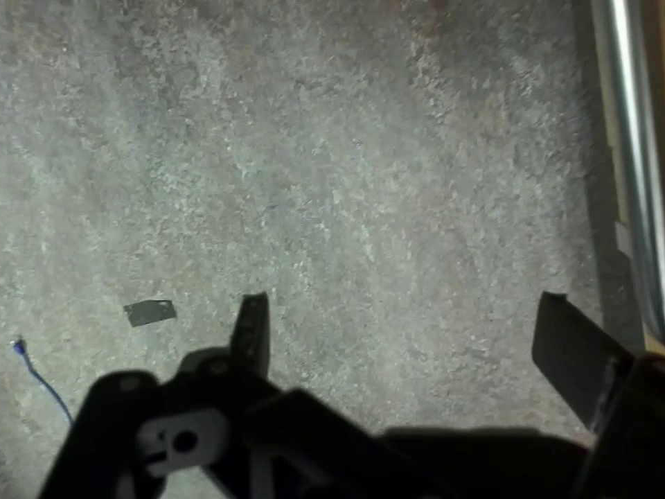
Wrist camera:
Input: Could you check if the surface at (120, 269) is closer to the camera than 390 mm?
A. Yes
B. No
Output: B
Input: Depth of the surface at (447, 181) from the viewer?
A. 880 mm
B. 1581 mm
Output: A
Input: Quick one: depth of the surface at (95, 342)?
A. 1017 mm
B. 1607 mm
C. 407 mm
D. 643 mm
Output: A
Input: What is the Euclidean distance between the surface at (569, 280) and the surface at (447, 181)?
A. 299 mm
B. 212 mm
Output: A
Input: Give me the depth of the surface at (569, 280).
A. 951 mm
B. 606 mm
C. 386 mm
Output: A
